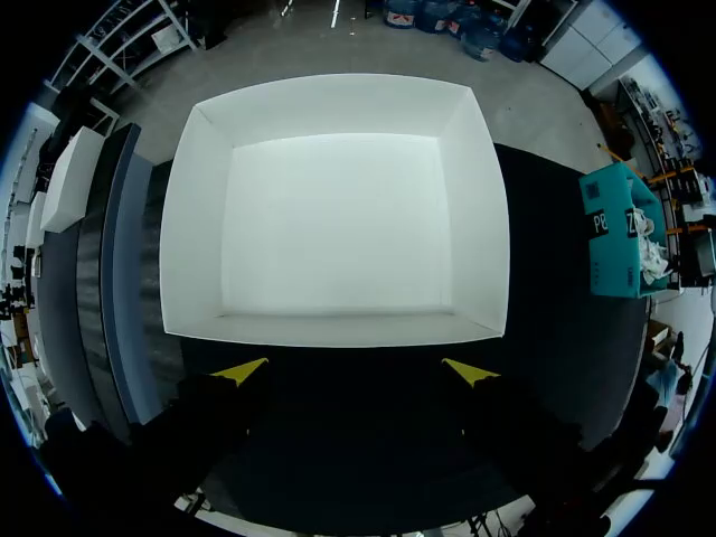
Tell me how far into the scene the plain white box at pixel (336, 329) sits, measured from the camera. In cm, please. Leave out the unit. 26.0
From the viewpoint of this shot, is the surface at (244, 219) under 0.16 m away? No.
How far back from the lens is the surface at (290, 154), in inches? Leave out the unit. 13.6
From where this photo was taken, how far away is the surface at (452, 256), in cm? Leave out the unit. 34.3
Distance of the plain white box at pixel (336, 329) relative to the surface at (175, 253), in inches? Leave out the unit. 8.6
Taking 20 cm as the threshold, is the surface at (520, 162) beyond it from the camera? Yes.
